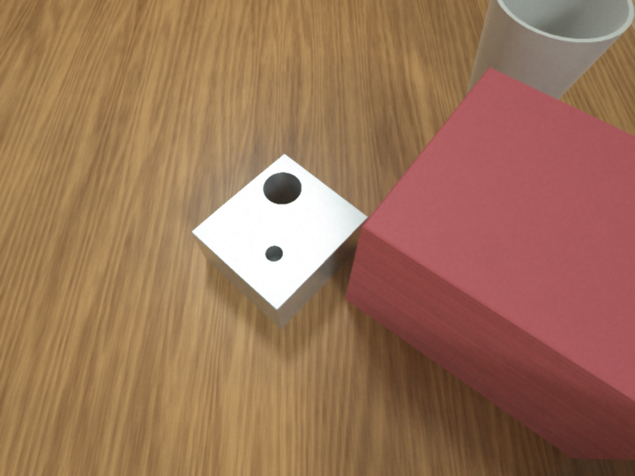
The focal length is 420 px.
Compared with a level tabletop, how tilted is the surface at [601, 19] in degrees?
82

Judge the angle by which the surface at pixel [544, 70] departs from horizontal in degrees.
82

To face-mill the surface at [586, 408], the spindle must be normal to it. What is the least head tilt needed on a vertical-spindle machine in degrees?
90

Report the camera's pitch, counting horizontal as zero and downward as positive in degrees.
63

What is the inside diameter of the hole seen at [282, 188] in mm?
24

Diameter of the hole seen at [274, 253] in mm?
10

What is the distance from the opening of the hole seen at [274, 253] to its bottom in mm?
13

